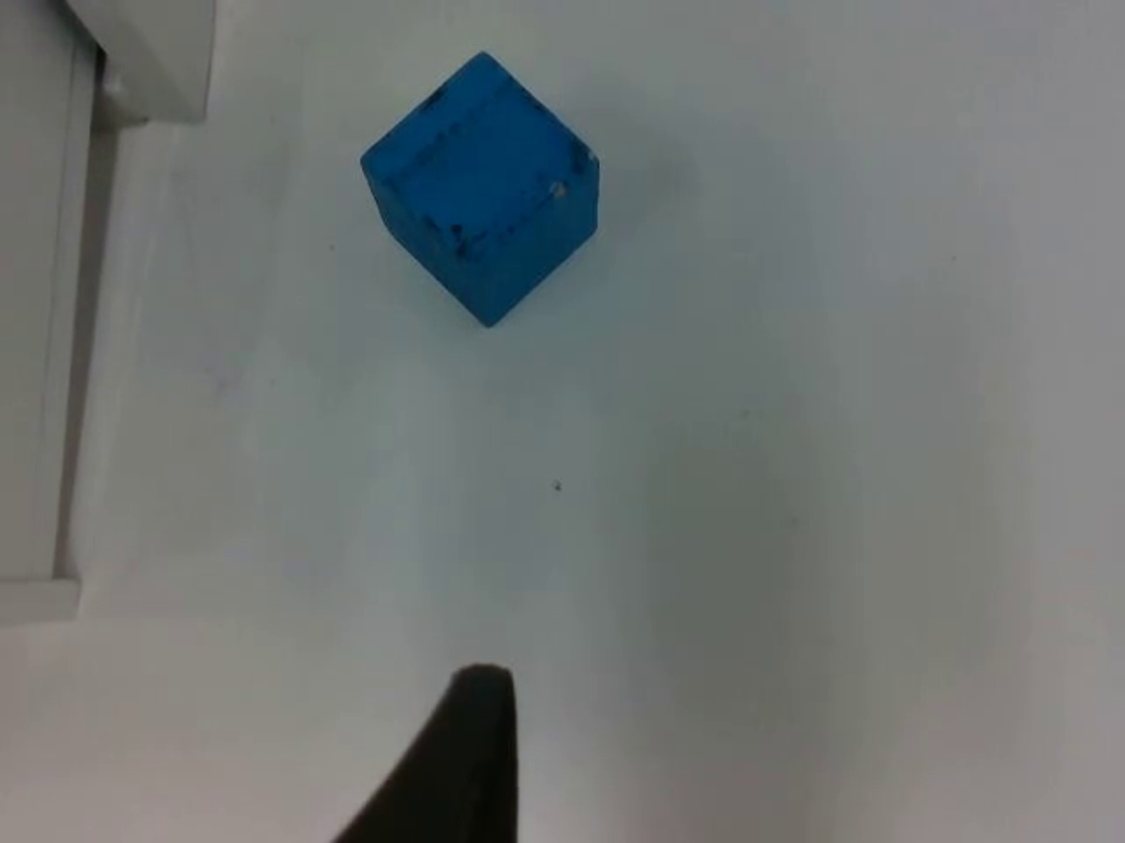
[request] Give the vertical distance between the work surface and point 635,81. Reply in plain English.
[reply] Relative to the work surface, the height of point 635,81 is 0 mm.
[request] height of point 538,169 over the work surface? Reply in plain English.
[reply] Point 538,169 is 50 mm above the work surface.
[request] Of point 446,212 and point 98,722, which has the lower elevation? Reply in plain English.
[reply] The one that's lower is point 98,722.
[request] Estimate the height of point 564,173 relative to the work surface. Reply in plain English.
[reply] Relative to the work surface, the height of point 564,173 is 50 mm.
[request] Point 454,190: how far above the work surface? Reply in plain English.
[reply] Relative to the work surface, the height of point 454,190 is 50 mm.
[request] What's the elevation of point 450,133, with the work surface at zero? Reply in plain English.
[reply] Measured up from the work surface, point 450,133 is at 51 mm.
